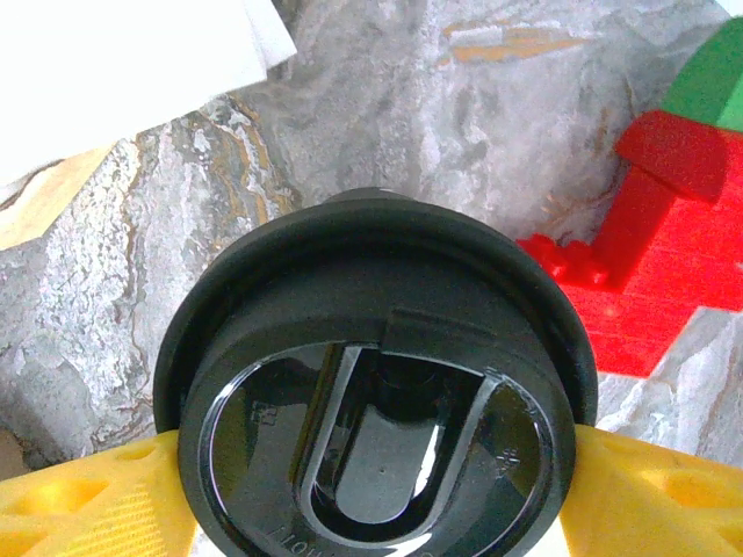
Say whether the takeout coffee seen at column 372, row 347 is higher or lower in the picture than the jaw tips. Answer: higher
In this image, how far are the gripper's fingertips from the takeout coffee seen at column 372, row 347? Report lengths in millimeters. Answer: 33 millimeters
